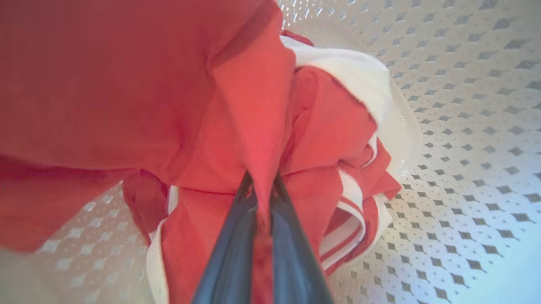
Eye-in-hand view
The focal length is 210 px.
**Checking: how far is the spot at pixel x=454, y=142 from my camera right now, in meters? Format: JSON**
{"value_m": 0.141}

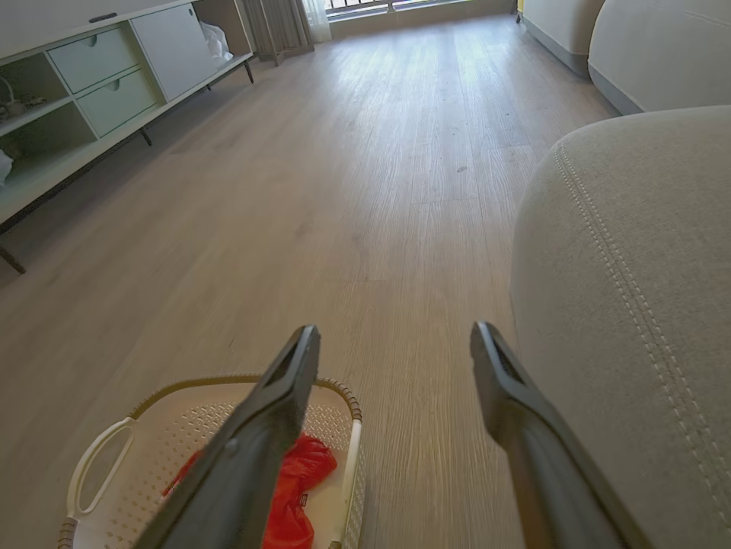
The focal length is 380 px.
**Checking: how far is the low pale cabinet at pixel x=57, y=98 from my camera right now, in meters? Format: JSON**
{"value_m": 1.266}

